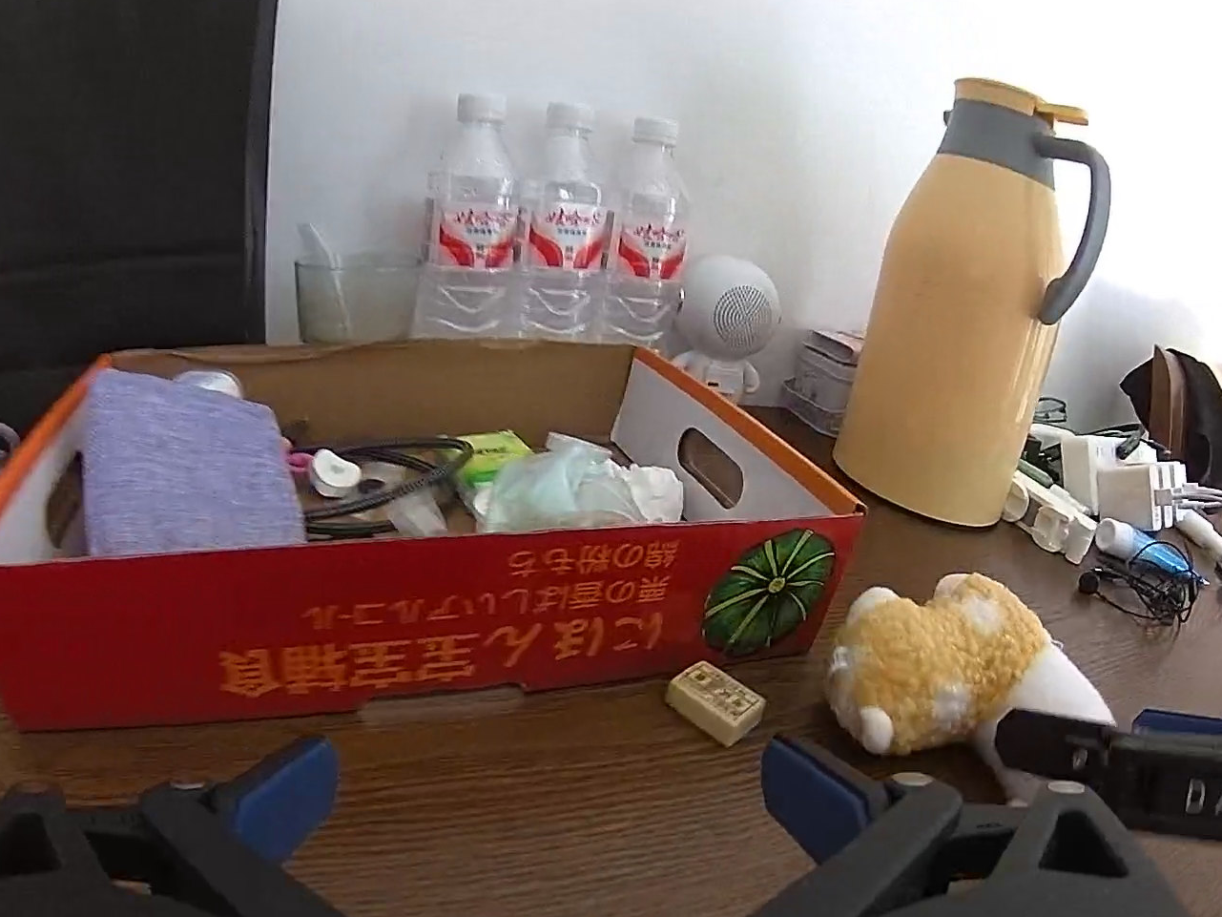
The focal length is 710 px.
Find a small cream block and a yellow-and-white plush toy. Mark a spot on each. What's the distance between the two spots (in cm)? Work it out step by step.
Small cream block: pixel (714, 704), depth: about 25.0 cm
Yellow-and-white plush toy: pixel (936, 671), depth: about 22.2 cm
Gap in the image plane: about 7.7 cm
Depth gap = 25.0 - 22.2 = 2.8 cm
Straight-line distance = sqrt(gap in the image plane^2 + depth gap^2) = sqrt(7.7^2 + 2.8^2) = 8.2 cm
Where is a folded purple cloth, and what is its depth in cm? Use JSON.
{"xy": [187, 464], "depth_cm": 27.1}
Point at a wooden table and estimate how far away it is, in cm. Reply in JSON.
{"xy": [554, 823], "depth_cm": 21.0}
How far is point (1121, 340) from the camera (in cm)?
70.2
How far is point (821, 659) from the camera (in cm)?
29.8
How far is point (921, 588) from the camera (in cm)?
36.5
